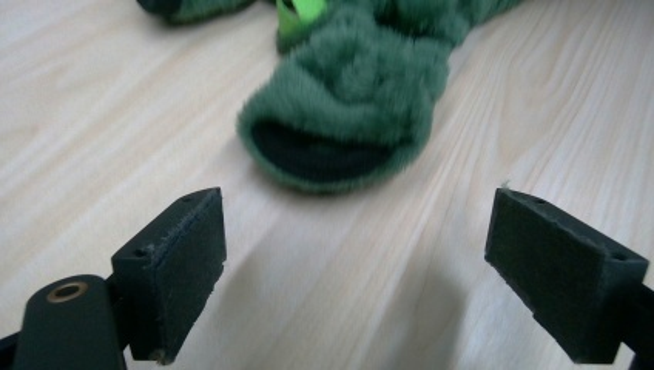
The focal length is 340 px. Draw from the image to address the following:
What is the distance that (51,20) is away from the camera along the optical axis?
0.171m

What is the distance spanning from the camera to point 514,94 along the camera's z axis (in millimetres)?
155

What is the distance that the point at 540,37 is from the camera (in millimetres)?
177

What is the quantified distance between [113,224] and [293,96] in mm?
78

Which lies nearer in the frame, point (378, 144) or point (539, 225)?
point (539, 225)

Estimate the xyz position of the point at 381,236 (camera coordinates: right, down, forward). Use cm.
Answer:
(1.9, 1.8, 11.9)

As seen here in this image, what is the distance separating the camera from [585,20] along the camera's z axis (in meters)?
0.185

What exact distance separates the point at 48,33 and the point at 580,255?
0.232 m

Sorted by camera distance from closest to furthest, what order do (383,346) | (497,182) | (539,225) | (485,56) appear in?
(539,225) → (383,346) → (497,182) → (485,56)

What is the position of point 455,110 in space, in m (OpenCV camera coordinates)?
(0.058, -0.034, 0.150)

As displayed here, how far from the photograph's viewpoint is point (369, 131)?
115mm

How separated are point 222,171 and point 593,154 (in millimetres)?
153

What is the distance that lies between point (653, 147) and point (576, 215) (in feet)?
0.183

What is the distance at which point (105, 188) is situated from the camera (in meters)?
0.125

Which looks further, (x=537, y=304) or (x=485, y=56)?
(x=485, y=56)

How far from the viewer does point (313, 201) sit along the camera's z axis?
4.93 inches

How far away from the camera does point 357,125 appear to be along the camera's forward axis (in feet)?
0.374

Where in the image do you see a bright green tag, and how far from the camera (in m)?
(298, 16), 0.144 m
